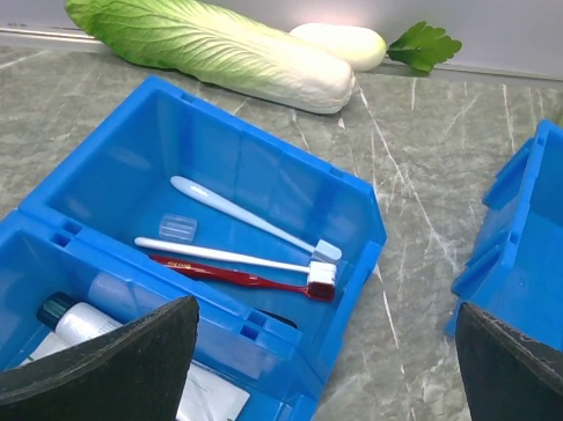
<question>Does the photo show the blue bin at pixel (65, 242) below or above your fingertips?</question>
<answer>above</answer>
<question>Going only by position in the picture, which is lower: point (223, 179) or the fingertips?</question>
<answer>the fingertips</answer>
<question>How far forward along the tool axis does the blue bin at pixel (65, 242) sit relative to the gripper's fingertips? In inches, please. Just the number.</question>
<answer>4.3</answer>
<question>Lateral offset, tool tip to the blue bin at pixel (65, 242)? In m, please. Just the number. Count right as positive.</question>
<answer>-0.177</answer>
